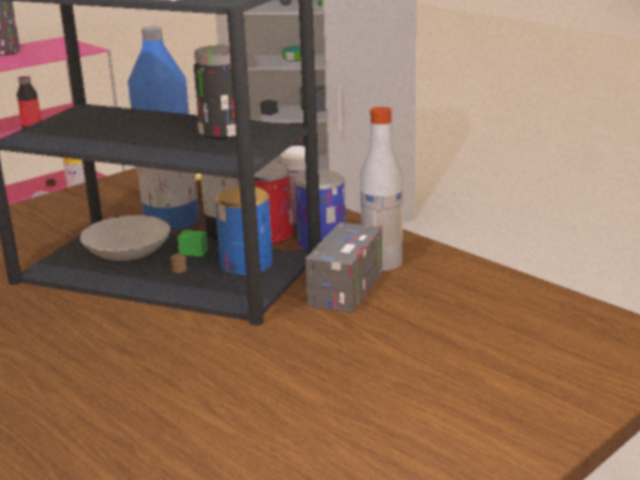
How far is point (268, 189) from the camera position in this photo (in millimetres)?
1411

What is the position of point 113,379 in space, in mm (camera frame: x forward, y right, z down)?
(1118, -240, 163)

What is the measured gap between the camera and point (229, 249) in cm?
132.1

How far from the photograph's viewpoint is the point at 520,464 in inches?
37.00

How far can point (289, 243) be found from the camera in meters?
1.454

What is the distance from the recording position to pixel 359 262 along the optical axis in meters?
1.243

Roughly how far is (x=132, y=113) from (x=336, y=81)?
1.615 m

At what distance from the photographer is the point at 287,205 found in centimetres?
144.1

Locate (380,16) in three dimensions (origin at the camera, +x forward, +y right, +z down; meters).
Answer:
(2.910, 0.186, -0.690)

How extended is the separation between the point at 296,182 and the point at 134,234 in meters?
0.268

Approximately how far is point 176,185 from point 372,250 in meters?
0.368

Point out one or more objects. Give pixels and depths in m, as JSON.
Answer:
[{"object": "can", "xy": [235, 231], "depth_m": 1.305}, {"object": "bottle", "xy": [382, 188], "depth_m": 1.305}, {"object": "jar", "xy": [214, 92], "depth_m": 1.236}, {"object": "bowl", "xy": [125, 237], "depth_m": 1.455}]

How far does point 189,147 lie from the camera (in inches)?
48.94

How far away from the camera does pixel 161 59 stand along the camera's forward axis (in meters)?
1.425
